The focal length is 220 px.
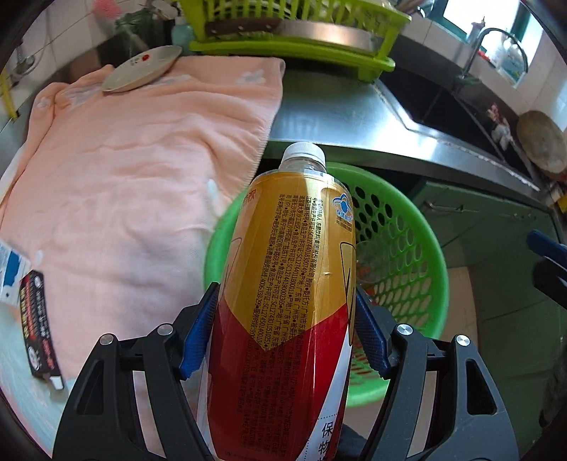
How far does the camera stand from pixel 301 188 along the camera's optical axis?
0.099 m

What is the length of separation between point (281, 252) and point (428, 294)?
235 millimetres

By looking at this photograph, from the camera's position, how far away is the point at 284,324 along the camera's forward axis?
0.072 metres

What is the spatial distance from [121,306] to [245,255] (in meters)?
0.127

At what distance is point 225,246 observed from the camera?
0.203m

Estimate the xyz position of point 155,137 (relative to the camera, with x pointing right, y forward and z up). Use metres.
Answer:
(-0.151, 0.205, 0.107)

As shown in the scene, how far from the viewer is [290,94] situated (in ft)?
0.933

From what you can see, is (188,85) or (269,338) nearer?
(269,338)

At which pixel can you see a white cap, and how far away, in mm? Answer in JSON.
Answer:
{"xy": [304, 152], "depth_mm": 130}

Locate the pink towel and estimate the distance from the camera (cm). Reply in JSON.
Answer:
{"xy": [142, 170], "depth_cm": 18.3}

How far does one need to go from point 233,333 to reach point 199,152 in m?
0.189

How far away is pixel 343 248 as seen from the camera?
9.2 cm

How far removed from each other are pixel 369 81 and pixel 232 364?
49.4cm

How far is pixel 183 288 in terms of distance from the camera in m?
0.147

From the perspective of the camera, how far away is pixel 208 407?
0.062 meters

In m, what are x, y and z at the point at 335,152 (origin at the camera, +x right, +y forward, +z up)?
(0.061, 0.250, 0.093)

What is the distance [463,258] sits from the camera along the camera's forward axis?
0.803 metres

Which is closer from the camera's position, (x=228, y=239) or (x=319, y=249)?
(x=319, y=249)

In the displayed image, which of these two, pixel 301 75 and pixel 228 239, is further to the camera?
pixel 301 75

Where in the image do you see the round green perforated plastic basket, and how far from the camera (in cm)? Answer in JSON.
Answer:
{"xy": [418, 248], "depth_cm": 24.8}
